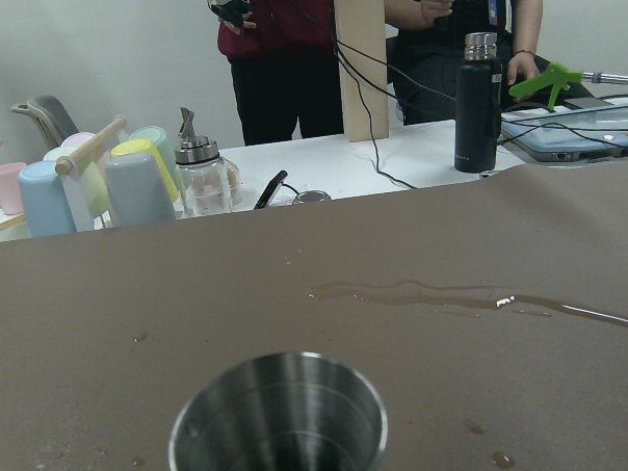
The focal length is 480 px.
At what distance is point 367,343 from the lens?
0.307 meters

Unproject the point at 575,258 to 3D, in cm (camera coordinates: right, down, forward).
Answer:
(20.1, 1.8, 37.3)

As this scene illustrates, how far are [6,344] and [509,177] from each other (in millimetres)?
486

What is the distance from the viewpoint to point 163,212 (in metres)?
0.574

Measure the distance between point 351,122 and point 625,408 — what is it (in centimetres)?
92.3

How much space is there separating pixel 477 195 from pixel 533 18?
1190 millimetres

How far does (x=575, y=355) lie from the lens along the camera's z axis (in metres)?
0.280

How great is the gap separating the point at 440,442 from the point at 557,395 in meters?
0.071

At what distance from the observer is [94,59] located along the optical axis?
2.130 metres

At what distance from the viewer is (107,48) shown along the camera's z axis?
2.120 m

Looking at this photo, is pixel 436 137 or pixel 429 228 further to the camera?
pixel 436 137

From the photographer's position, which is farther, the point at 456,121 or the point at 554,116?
the point at 554,116

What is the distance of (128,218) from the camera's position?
559 mm

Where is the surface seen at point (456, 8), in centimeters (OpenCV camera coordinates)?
(40.2, -63.7, 136.8)

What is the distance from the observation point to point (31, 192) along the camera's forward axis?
21.37 inches

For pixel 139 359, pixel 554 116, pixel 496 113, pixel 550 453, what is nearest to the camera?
pixel 550 453

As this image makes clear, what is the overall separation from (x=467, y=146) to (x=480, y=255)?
0.497m

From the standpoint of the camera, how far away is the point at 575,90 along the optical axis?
1236 mm

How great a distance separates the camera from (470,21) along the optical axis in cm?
137.9

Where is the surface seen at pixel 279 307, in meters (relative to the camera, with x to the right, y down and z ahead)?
(-0.026, 0.053, 0.354)

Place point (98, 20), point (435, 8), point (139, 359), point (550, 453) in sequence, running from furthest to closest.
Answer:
point (98, 20) → point (435, 8) → point (139, 359) → point (550, 453)

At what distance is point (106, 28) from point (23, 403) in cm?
218.2

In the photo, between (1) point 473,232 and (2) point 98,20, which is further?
(2) point 98,20
